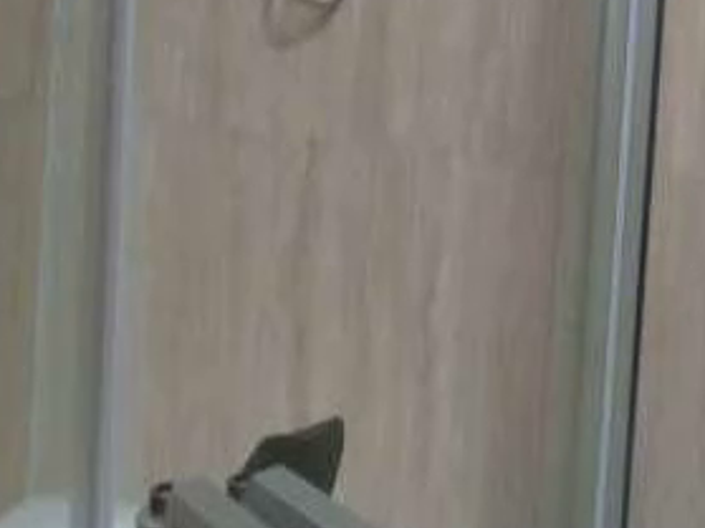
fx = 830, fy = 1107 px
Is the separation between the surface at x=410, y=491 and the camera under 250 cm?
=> yes
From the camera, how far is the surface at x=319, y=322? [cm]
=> 126 cm
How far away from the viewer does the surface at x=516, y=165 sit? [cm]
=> 121 cm
